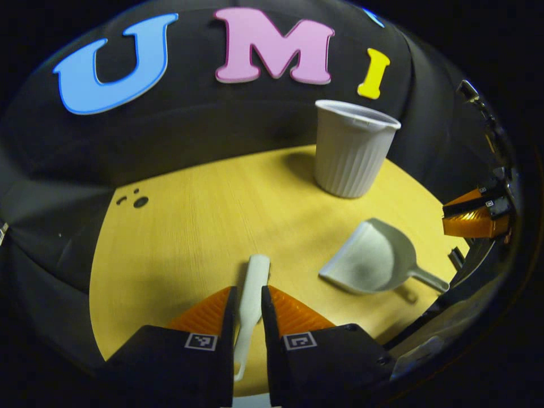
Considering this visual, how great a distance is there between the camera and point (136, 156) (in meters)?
0.416

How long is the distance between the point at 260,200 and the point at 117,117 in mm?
479

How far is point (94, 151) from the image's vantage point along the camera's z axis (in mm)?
309

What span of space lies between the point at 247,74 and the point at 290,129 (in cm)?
27.1

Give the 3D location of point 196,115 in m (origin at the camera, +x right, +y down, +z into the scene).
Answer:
(-0.198, -0.283, 0.414)

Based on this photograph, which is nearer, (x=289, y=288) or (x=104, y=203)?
(x=289, y=288)

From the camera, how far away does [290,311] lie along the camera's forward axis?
0.330ft

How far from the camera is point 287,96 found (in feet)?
1.534

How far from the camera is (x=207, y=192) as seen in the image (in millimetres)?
491

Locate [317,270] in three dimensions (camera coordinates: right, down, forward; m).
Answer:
(0.097, 0.150, 0.341)

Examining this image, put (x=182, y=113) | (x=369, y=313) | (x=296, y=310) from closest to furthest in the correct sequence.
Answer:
1. (x=296, y=310)
2. (x=369, y=313)
3. (x=182, y=113)

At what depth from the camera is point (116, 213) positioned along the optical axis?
41.1cm

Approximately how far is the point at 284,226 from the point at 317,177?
0.711 feet

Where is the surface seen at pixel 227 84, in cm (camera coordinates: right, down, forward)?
(-10.2, -36.7, 37.6)

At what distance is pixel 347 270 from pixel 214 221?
0.329 meters

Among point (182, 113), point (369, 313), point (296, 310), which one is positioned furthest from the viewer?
point (182, 113)

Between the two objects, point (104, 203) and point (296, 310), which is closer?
point (296, 310)

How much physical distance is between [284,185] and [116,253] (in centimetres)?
51.7

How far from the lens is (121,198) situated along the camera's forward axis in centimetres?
46.6

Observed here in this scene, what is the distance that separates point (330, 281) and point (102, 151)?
2.293 ft

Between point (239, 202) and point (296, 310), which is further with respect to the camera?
point (239, 202)

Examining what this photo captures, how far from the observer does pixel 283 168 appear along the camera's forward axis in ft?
1.970

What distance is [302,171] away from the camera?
59.1 centimetres
